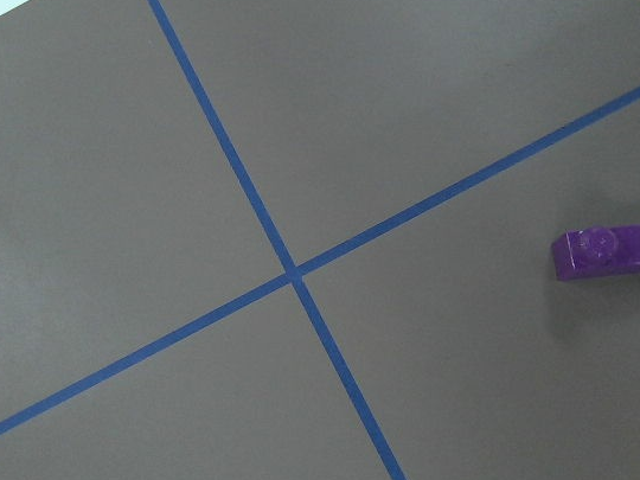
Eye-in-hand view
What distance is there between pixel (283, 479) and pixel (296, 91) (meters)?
My estimate is 0.341 m.

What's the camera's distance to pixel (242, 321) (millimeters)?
It's roughly 468 mm from the lens.

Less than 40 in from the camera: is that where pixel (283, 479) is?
yep

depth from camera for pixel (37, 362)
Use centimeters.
Roughly 47.7 cm from the viewpoint.

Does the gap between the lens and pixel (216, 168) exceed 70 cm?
nope

